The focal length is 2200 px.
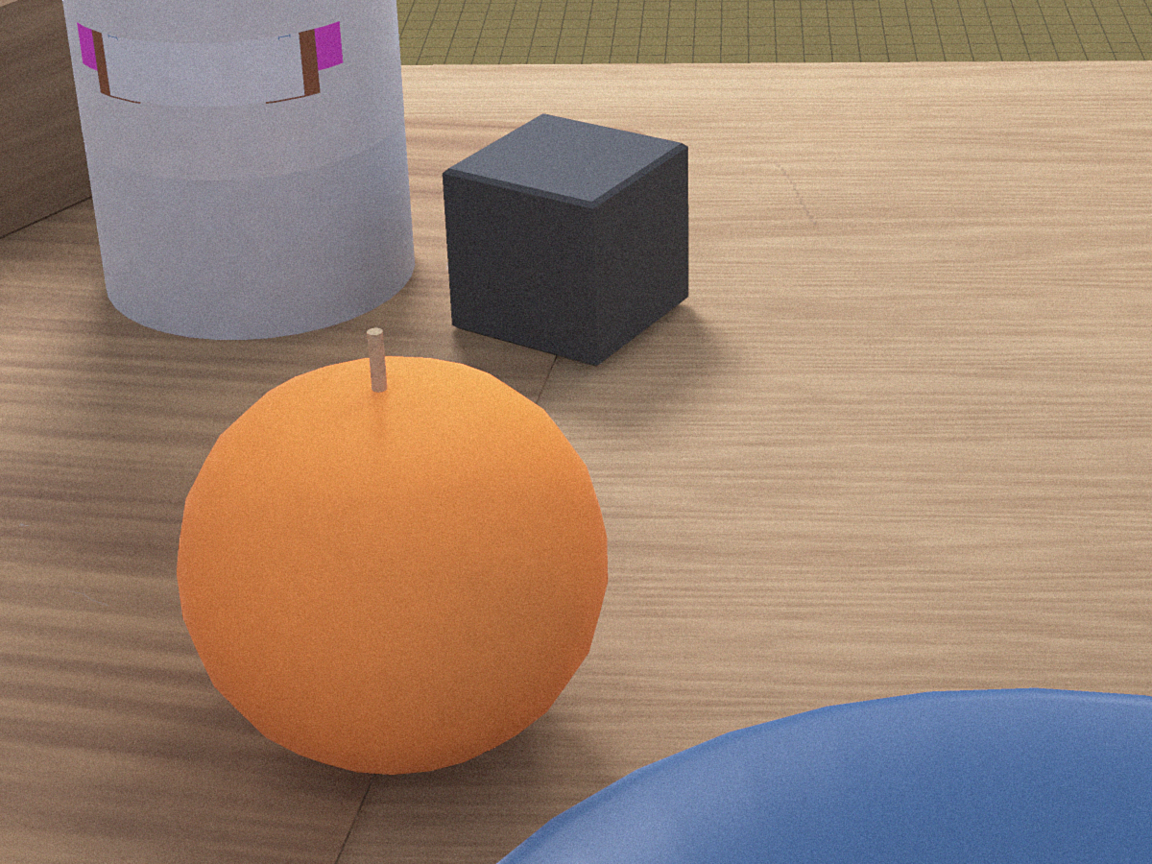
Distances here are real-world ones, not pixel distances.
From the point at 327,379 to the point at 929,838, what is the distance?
11.9 centimetres

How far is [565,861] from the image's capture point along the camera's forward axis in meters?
0.321

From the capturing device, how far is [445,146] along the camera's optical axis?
610 millimetres

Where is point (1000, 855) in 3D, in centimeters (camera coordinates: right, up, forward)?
(6.4, -6.4, 33.3)

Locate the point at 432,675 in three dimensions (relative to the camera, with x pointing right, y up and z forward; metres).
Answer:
(-0.022, -0.037, 0.334)

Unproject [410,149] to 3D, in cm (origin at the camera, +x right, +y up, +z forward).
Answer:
(-4.6, 7.8, 60.9)

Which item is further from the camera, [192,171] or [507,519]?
[192,171]

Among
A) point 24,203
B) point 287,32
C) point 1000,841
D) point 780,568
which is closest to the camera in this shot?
point 1000,841

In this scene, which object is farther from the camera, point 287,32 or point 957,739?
point 287,32

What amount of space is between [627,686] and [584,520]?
51 mm

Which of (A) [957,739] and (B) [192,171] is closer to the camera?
(A) [957,739]

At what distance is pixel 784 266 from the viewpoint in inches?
21.20

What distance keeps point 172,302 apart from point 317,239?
0.123 feet

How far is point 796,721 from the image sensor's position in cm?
34.6

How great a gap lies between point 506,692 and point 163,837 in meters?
0.063

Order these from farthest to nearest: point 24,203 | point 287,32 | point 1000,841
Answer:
point 24,203, point 287,32, point 1000,841

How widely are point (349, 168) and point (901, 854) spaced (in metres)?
0.233

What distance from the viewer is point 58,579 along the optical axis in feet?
1.390

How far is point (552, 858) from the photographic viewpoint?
32.0 centimetres

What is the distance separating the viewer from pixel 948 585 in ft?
1.360

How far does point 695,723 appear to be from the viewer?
1.246 feet

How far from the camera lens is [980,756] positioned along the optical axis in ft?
1.124
